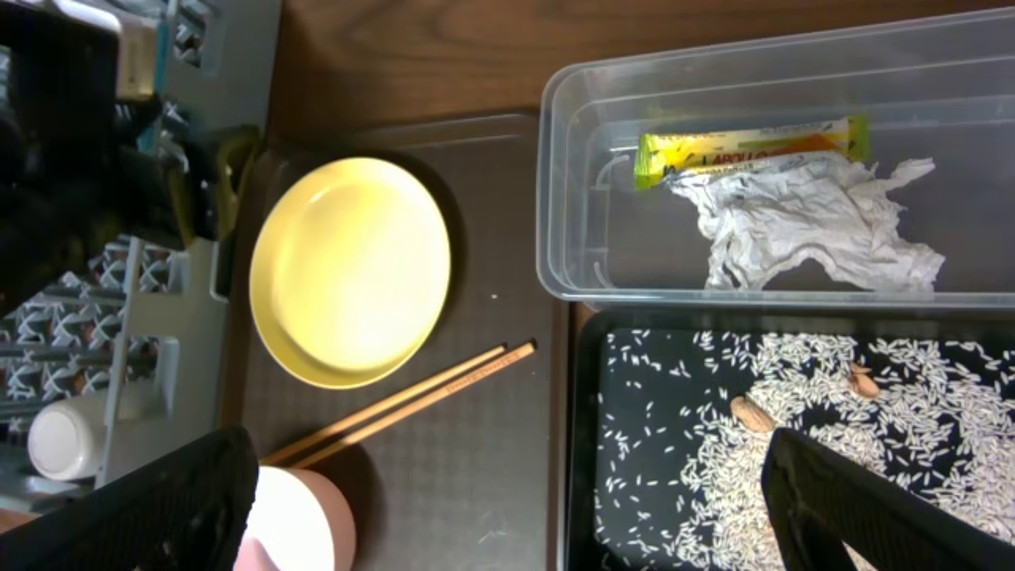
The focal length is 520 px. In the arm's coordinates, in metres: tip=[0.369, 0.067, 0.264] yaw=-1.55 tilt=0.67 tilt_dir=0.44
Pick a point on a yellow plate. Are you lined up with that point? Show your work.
Yellow plate: at (351, 267)
Where the gripper would land, going straight down: (629, 402)
Offset right in the picture ≈ -0.221 m
Offset up in the picture ≈ 0.106 m
Picture right, in the arm's axes = (cos(yaw), sin(yaw)) = (cos(-1.55), sin(-1.55)) = (0.021, -1.000)
Picture up, in the arm's axes = (-sin(yaw), cos(yaw)) = (1.000, 0.021)
Move = offset right * picture right + offset up * picture up = -0.221 * (0.021, -1.000) + 0.106 * (1.000, 0.021) = (0.101, 0.223) m
Target = tip + move = (0.369, 0.067) + (0.101, 0.223) = (0.470, 0.290) m
Length of the move = sqrt(0.101^2 + 0.223^2) = 0.245 m
Lined up (within 0.02 m)? 0.245 >= 0.02, so no
